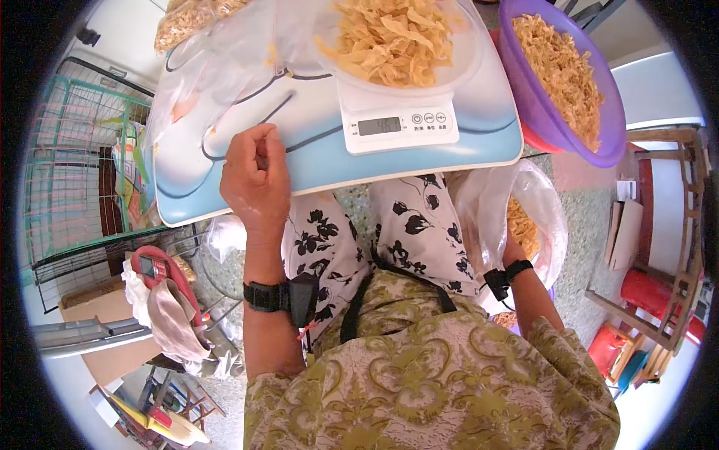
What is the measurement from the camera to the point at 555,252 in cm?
38.9

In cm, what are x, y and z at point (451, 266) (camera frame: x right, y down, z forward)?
(13.6, 6.8, 35.9)

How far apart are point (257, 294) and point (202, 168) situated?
0.194 m

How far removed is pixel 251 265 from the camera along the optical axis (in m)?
0.249

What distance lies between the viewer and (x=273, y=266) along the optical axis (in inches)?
9.92

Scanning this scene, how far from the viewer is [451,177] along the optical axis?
0.666 m

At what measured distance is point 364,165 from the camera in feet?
0.866

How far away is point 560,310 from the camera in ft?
2.892

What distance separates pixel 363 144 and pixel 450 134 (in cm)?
10.4

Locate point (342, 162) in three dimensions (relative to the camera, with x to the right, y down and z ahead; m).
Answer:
(-0.031, -0.074, 0.263)

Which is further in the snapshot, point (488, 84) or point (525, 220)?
point (525, 220)

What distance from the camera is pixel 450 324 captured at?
0.238 m

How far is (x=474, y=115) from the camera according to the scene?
0.834ft

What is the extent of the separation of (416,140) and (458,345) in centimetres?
23.0

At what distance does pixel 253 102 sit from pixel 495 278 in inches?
20.38

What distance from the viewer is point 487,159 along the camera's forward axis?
0.271 m

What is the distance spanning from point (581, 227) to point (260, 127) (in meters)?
1.362

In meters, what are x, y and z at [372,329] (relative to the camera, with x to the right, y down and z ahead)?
(0.005, 0.139, 0.287)

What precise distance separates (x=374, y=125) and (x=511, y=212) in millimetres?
502
